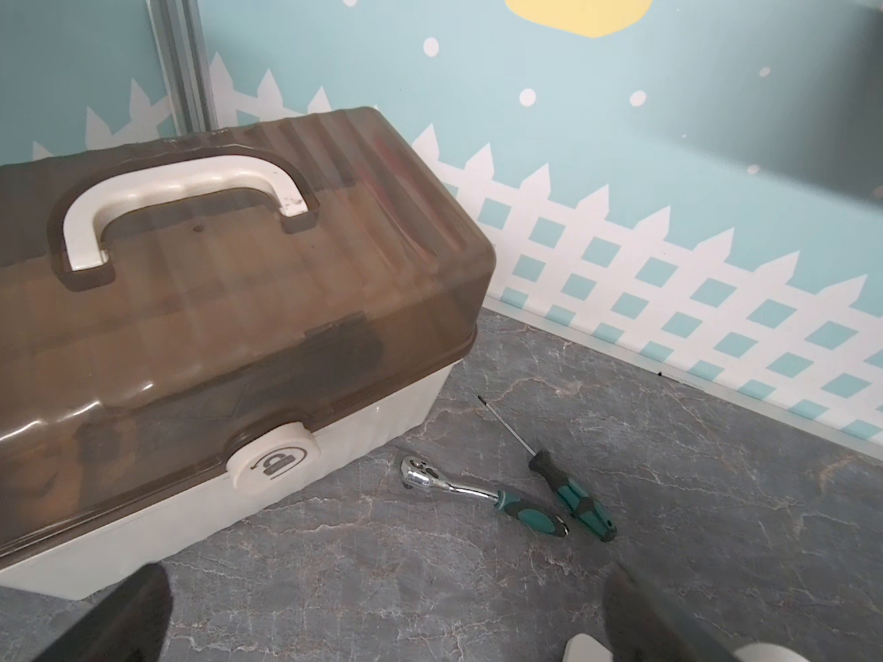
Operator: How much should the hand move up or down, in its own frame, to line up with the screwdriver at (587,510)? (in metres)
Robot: 0.213 down
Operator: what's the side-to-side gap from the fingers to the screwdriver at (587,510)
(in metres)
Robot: 0.178 right
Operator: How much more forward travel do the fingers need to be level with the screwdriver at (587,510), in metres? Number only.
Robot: 0.220
